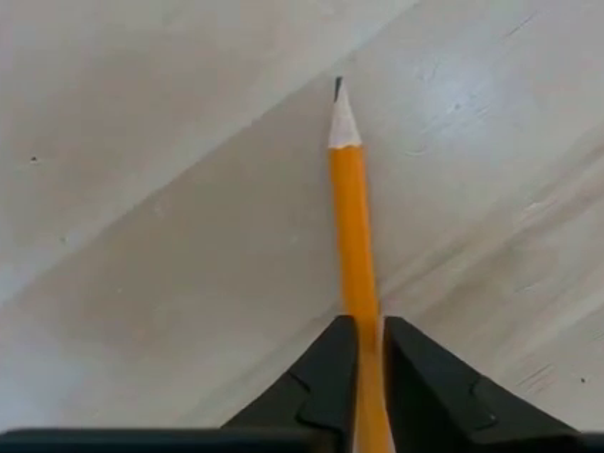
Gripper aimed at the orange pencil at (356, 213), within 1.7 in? yes
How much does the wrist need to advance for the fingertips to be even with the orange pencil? about 0.2 in
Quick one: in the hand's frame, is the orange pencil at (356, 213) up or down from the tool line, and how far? 1.2 in up
